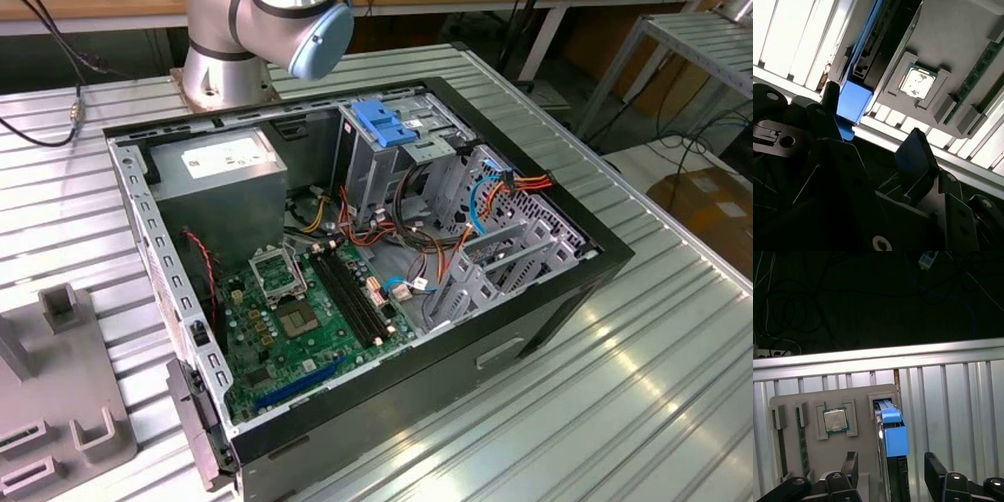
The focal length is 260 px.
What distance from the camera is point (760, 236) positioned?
0.193 ft

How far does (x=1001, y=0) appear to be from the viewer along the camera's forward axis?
0.558 ft

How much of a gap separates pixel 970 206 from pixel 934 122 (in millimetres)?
250

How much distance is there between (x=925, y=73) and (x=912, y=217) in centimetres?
25.2

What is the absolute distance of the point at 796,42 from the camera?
0.315 meters

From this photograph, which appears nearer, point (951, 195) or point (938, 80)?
point (951, 195)

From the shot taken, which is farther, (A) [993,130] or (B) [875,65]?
(A) [993,130]

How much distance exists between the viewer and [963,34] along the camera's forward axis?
313 millimetres

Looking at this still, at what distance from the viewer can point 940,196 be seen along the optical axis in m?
0.109

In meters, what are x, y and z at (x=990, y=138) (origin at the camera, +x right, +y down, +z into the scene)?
(0.157, 0.019, 0.387)

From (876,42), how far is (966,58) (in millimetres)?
190

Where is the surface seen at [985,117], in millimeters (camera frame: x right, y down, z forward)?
(131, -10, 338)

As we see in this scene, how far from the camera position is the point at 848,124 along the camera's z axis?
0.626 ft

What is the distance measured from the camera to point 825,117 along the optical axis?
4.43 inches

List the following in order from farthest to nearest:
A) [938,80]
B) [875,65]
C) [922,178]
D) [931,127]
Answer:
[931,127]
[938,80]
[875,65]
[922,178]

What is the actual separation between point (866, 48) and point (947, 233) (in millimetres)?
124

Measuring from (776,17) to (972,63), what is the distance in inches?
9.38

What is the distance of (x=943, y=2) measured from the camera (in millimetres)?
296

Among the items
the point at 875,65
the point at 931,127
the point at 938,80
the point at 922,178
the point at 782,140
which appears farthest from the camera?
the point at 931,127

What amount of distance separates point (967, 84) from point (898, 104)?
0.279 ft

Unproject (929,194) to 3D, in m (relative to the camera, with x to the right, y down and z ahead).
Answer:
(0.023, 0.031, 0.121)

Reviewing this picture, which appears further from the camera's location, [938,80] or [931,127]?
[931,127]

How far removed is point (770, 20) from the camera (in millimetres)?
302
